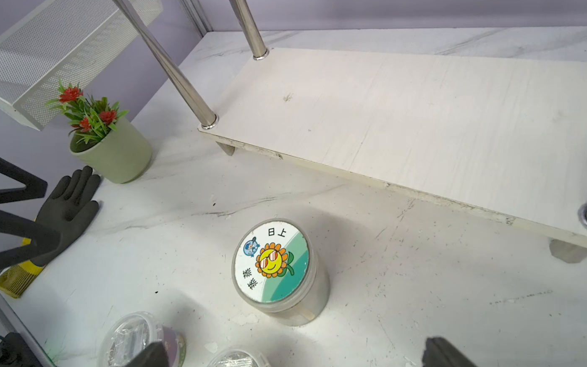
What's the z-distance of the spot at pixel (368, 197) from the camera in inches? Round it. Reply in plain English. Its depth is about 15 inches.
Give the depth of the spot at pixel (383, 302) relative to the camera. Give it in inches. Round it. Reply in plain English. Its depth is about 12 inches.
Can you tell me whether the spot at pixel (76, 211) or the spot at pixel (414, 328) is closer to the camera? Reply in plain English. The spot at pixel (414, 328).
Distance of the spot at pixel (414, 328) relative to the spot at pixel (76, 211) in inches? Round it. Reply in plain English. Roughly 23 inches in a straight line.
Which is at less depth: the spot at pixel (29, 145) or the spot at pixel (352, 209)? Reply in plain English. The spot at pixel (352, 209), it seems.
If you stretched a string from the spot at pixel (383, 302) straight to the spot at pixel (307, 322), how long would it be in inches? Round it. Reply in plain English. About 3 inches apart.
